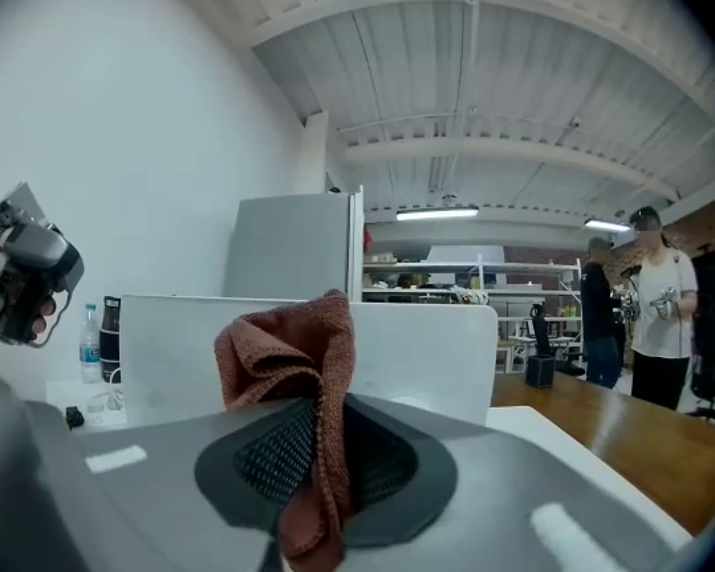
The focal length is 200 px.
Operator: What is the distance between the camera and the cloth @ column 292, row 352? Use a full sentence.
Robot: From the lens, the cloth @ column 292, row 352 is about 10.4 centimeters away.
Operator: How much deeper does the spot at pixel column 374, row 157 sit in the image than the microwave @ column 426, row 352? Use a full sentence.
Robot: The depth of the spot at pixel column 374, row 157 exceeds that of the microwave @ column 426, row 352 by 204.3 centimeters.
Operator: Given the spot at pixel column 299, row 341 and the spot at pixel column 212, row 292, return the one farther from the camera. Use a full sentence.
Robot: Of the spot at pixel column 299, row 341 and the spot at pixel column 212, row 292, the one with the larger depth is the spot at pixel column 212, row 292.
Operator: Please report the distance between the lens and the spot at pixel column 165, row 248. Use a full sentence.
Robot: The camera's distance to the spot at pixel column 165, row 248 comes out to 55.1 centimeters.
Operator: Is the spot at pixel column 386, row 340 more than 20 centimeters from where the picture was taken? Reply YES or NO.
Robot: NO
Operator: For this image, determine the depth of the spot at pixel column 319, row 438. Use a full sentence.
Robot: In camera coordinates, the spot at pixel column 319, row 438 has a depth of 8.8 centimeters.
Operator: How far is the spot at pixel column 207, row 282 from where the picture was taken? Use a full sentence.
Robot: The spot at pixel column 207, row 282 has a depth from the camera of 74.9 centimeters.
